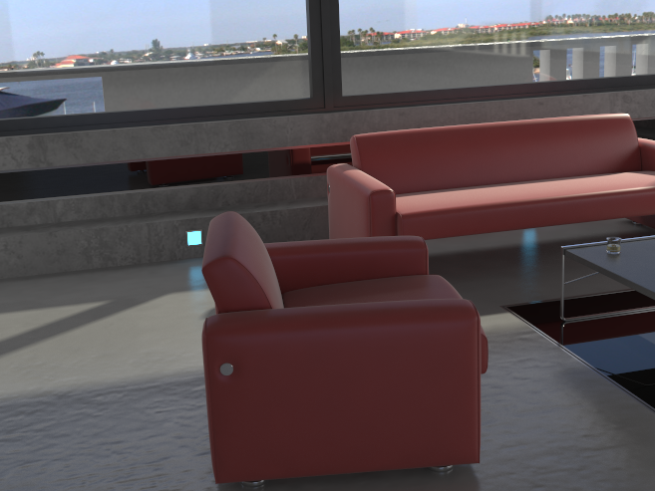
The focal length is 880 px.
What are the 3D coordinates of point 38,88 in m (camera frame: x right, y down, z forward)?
(-2.14, -1.17, 6.47)

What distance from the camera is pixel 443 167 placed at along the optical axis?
635cm

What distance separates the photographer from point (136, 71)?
6.61 m

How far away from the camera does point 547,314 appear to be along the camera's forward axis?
16.9 feet

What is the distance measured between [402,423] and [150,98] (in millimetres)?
4121

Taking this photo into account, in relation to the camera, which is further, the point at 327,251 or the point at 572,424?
the point at 327,251

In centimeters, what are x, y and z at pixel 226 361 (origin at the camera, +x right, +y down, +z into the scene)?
(-37, 42, 325)

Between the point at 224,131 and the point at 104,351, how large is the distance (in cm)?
243

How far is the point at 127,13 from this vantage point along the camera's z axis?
6.50 metres

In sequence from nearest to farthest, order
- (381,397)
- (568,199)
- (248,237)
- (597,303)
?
(381,397) < (248,237) < (597,303) < (568,199)

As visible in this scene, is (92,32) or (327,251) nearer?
(327,251)

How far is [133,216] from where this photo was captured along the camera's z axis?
6.68 meters

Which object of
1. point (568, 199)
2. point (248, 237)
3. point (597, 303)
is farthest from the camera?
point (568, 199)

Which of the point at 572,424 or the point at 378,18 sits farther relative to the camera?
the point at 378,18

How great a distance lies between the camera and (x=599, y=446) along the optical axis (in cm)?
363

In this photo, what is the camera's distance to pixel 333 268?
4.23m

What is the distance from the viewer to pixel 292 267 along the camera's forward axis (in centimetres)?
421

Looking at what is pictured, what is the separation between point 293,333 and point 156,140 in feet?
12.3

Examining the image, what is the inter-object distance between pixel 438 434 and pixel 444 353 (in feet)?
1.08

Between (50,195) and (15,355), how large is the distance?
1973 millimetres

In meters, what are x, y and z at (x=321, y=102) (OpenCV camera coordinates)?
(-0.05, -1.14, 6.99)

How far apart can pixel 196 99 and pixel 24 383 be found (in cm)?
300

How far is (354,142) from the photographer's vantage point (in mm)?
6282
